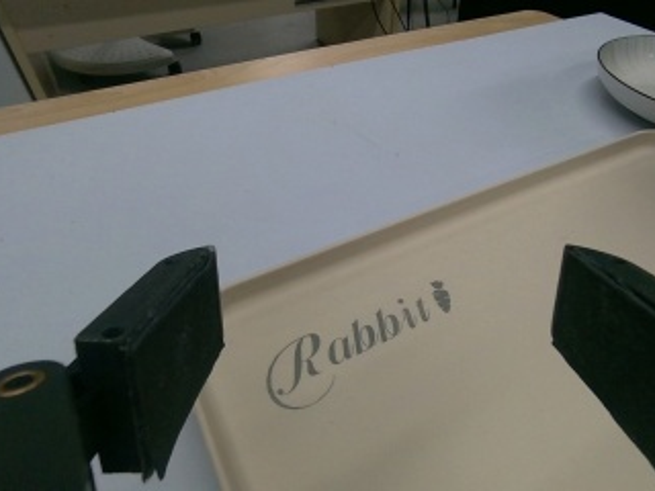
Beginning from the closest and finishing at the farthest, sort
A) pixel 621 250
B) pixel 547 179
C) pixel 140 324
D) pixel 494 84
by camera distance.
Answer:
pixel 140 324, pixel 621 250, pixel 547 179, pixel 494 84

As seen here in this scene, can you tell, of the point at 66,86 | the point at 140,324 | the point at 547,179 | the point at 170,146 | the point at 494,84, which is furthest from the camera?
the point at 66,86

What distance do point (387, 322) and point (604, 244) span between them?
14.2 cm

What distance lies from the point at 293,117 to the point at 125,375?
1.044 ft

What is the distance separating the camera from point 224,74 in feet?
1.505

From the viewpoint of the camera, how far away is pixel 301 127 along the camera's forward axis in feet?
1.141

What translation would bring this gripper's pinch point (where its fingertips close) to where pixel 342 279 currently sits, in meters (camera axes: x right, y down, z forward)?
(-0.005, 0.010, 0.121)

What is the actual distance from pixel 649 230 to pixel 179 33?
2.076 meters

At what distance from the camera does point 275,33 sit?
2061mm

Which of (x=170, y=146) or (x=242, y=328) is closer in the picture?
(x=242, y=328)

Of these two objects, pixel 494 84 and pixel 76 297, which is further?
pixel 494 84

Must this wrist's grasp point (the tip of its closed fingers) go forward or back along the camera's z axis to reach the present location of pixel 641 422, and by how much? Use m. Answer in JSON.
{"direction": "back", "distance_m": 0.041}

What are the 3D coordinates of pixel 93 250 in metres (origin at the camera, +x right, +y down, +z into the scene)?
(-0.131, 0.003, 0.253)

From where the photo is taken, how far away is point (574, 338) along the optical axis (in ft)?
0.296

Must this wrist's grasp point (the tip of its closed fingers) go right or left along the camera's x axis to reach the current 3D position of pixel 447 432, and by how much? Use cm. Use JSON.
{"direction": "right", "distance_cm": 3.5}

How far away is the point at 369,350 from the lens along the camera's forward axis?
0.668ft

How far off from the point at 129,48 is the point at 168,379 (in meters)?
1.913

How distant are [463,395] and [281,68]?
0.394m

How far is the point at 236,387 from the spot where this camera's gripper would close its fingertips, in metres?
0.108

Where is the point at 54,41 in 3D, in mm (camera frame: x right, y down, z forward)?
(-707, -528, 1167)

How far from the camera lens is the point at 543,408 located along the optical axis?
18.3cm

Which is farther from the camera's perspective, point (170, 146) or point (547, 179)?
point (170, 146)

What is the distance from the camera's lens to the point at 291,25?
215.2cm

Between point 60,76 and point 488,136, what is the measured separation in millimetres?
1827

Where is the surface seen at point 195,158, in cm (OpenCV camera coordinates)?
(-9.3, -6.2, 31.9)

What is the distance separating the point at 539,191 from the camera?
288mm

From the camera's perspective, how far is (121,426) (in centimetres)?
6.9
